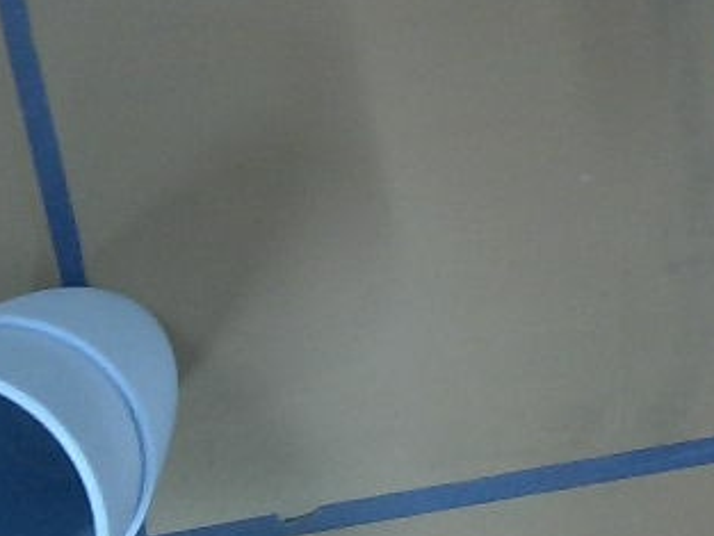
Is the spot at pixel 633,377 nearer the camera than the spot at pixel 124,507, or is it the reverse? Use a full sentence. In the depth comparison of the spot at pixel 633,377 and the spot at pixel 124,507, the closer one is the spot at pixel 124,507.
Depth to the spot at pixel 201,375, please. Give it in centimeters. Use a full sentence. In camera coordinates, the spot at pixel 201,375 has a depth of 38.0 cm.
Is the spot at pixel 546,452 less than 20 cm out from the lens? no
depth of the spot at pixel 703,354
Give it in centimeters. Use a full sentence. The spot at pixel 703,354 has a depth from the camera of 37.2 cm.
Tell me how far into the scene the spot at pixel 341,33 sits, measured from the camera. Give it in centimeters. Use a full sentence. The spot at pixel 341,33 has a depth from the camera of 35.6 cm.
